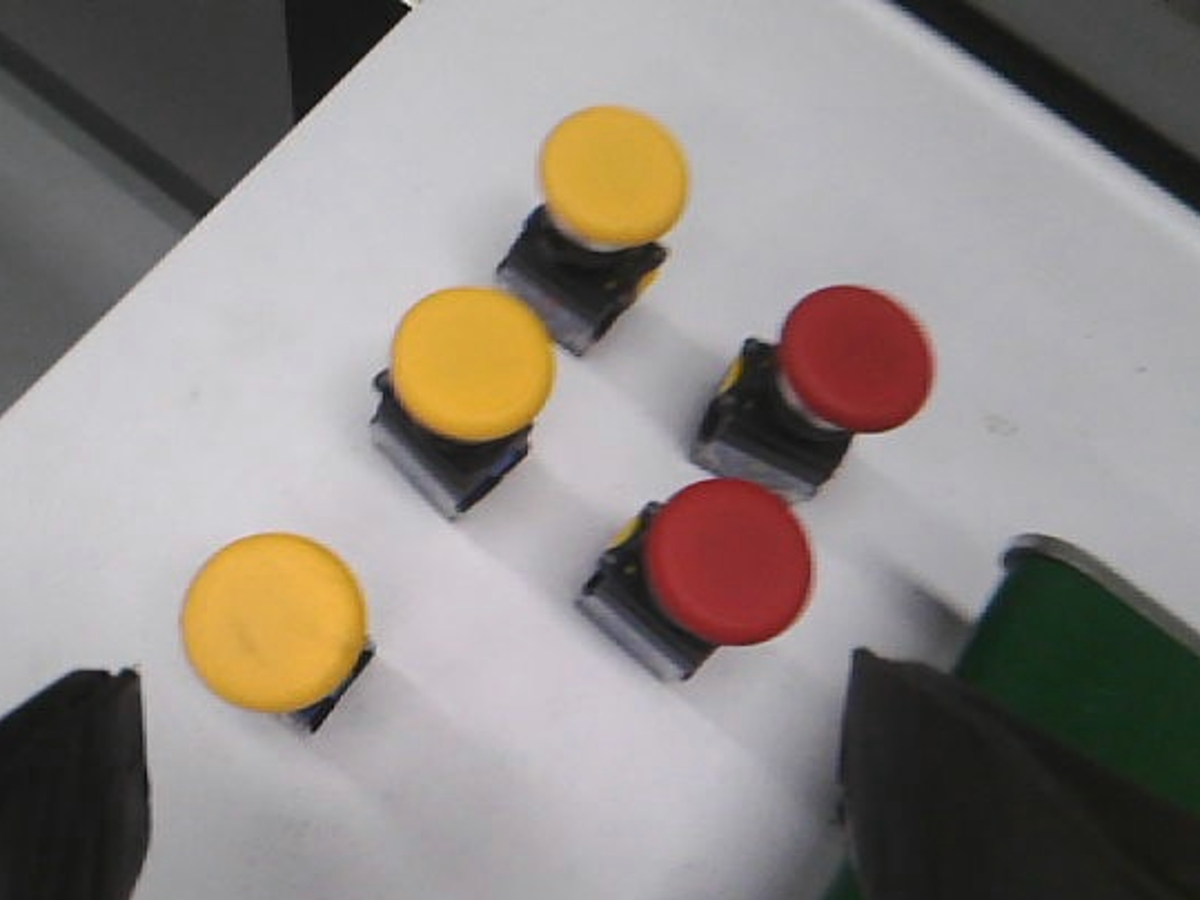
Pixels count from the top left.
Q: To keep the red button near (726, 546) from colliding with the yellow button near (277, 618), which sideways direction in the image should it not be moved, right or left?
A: left
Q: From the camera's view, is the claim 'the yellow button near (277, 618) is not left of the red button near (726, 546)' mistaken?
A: yes
